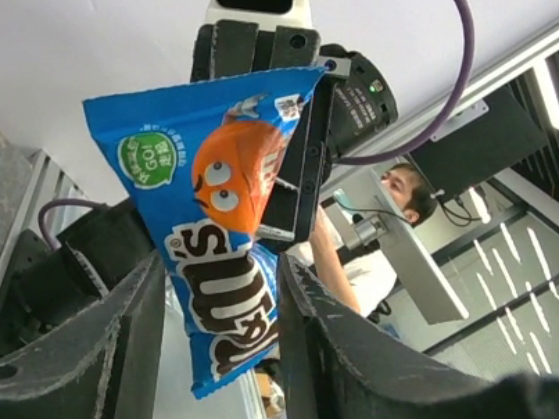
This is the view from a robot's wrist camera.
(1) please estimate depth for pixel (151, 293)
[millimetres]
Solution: About 119 millimetres from the camera.
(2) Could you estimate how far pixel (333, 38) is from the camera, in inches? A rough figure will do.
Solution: Its depth is about 30 inches.
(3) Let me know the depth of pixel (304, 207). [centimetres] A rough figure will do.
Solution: Approximately 26 centimetres.
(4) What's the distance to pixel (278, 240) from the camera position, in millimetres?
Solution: 247 millimetres, roughly.
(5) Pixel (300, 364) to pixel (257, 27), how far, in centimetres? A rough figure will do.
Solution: Somewhere around 20 centimetres.
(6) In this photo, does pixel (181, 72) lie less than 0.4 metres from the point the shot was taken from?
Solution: No
